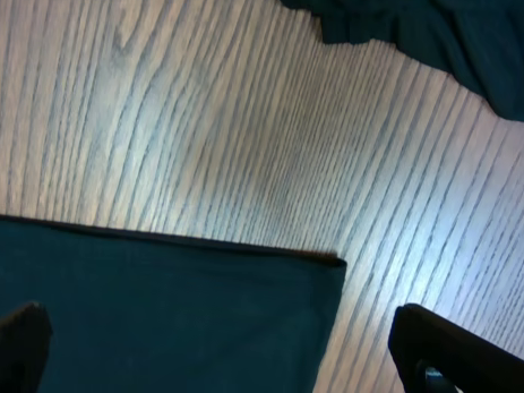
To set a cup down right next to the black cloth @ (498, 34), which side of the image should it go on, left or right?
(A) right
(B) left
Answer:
(A)
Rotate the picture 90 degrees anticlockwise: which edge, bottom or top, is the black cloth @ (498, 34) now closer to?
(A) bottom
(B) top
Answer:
(B)
